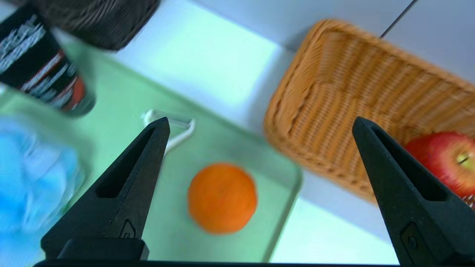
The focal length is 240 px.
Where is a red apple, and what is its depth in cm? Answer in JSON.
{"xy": [445, 162], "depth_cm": 25.4}
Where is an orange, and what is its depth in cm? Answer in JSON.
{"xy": [222, 198], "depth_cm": 22.1}
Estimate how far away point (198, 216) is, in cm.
22.8
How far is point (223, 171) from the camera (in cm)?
23.2
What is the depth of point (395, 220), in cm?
8.3
